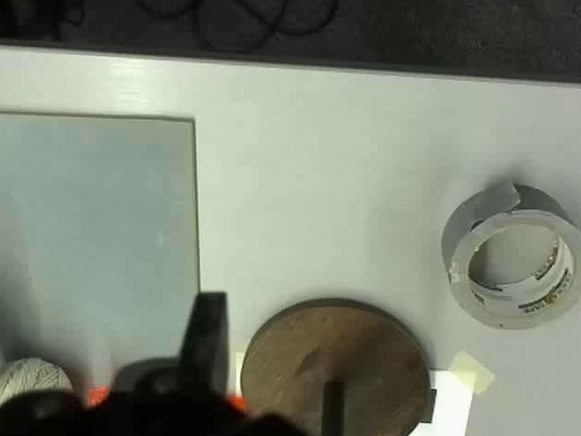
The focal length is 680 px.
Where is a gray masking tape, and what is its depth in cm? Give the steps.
Position in the image: (519, 303)
Opposite edges: (467, 201), (557, 315)
Apparent span = √((557 - 467)² + (315 - 201)²) = 145 px
Physical span ≈ 10.9 cm
Depth = focal length × physical span / apparent span = 680 × 10.9 / 145 = 51.1 cm
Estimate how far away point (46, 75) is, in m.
0.53
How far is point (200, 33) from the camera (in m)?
1.30
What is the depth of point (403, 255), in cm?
56.6
